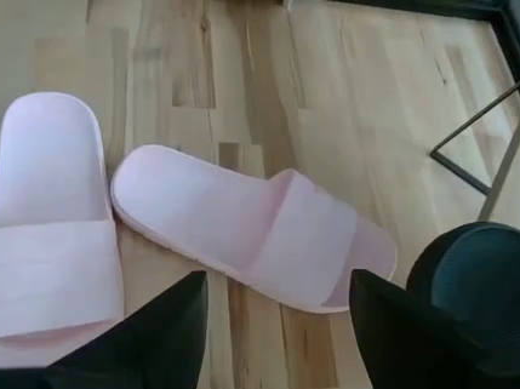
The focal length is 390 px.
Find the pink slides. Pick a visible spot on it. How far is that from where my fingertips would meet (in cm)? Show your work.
Where the fingertips would meet: pixel (286, 285), depth ~ 10.9 cm
Pink slides: pixel (252, 236), depth ~ 31.7 cm
Forward = object depth - fingertip depth = 31.7 - 10.9 = 20.8 cm
Right of the fingertips ~ -0.7 cm
Down from the fingertips ~ -0.4 cm
Total distance = sqrt(forward**2 + right**2 + down**2) = sqrt(20.8**2 + (-0.7)**2 + (-0.4)**2) = 20.8 cm
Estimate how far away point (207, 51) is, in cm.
42.5
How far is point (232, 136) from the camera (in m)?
0.39
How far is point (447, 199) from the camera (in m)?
0.42
